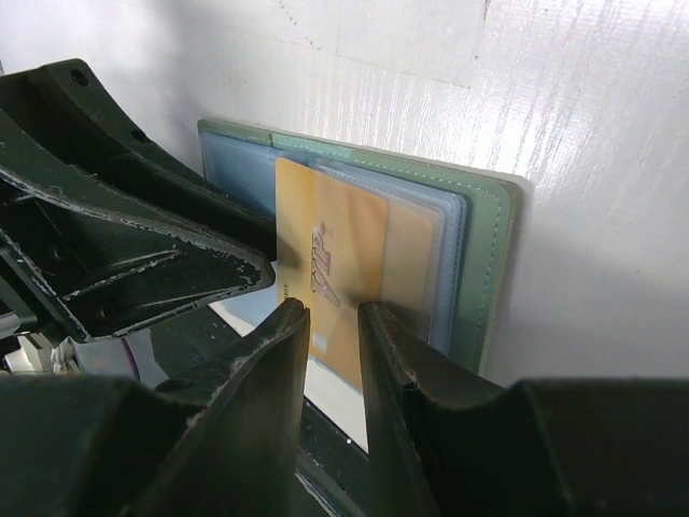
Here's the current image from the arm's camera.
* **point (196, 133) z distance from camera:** 8.6 in
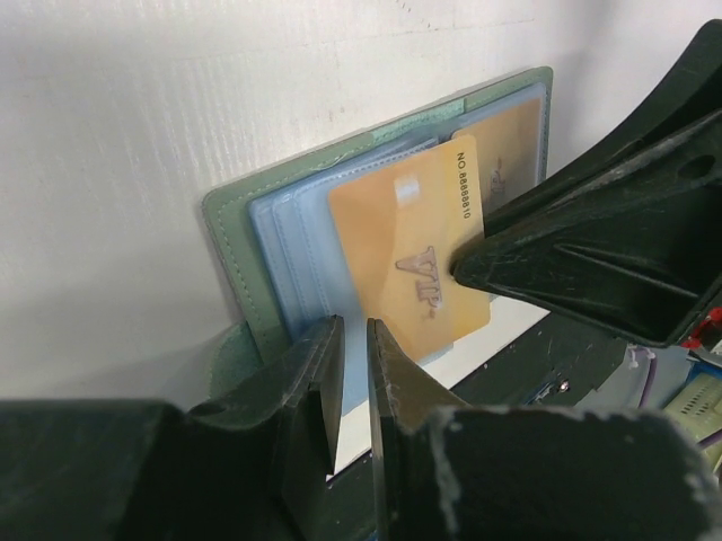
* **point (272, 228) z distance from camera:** 5.1 in
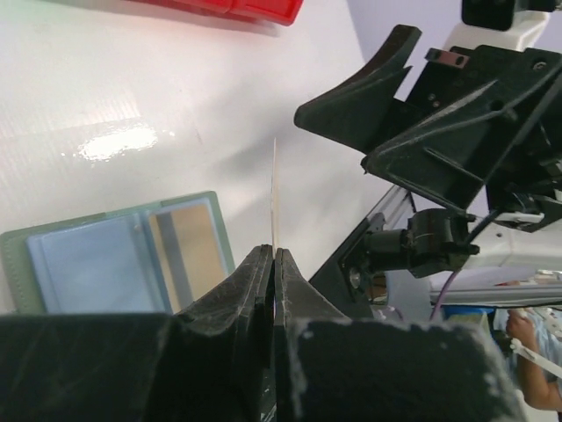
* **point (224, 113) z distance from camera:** 13.1 in
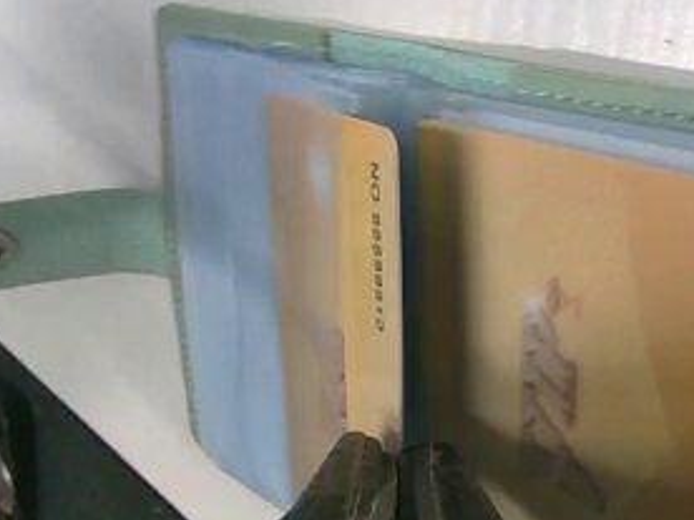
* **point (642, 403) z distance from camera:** 5.0 in
